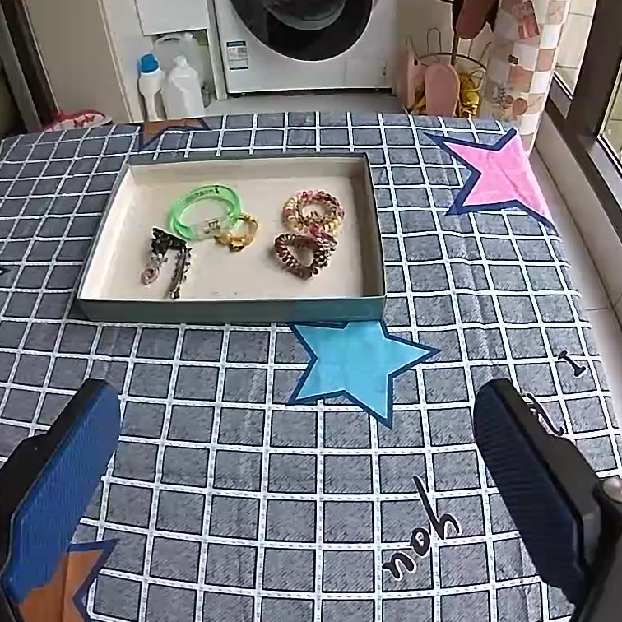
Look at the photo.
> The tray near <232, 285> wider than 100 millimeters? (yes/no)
Yes.
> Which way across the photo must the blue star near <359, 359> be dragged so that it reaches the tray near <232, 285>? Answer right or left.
left
